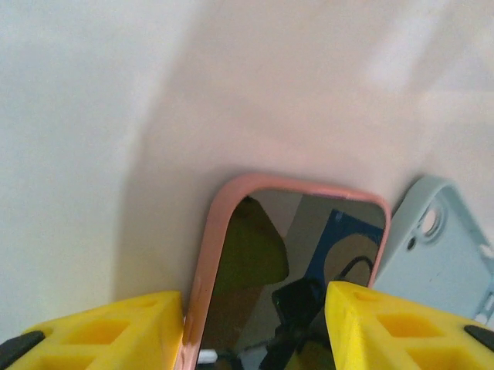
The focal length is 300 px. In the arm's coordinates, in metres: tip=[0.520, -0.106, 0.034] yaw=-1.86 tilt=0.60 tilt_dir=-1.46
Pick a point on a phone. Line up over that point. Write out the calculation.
Phone: pixel (293, 262)
Going straight down, the gripper lands at: (248, 293)
Gap right in the image: about 0.017 m
Gap up in the image: about 0.006 m
Image right, in the arm's axes = (cos(yaw), sin(yaw)) = (cos(-1.86), sin(-1.86)) = (-0.285, -0.958)
Image up, in the arm's axes = (-sin(yaw), cos(yaw)) = (0.958, -0.285)
Move = gap right * image right + gap up * image up = 0.017 * (-0.285, -0.958) + 0.006 * (0.958, -0.285) = (0.001, -0.018) m
New position = tip + move = (0.520, -0.106) + (0.001, -0.018) = (0.521, -0.124) m
Distance to move = sqrt(0.001^2 + (-0.018)^2) = 0.018 m
Lined up before moving (within 0.02 m)? 0.018 < 0.02, so yes
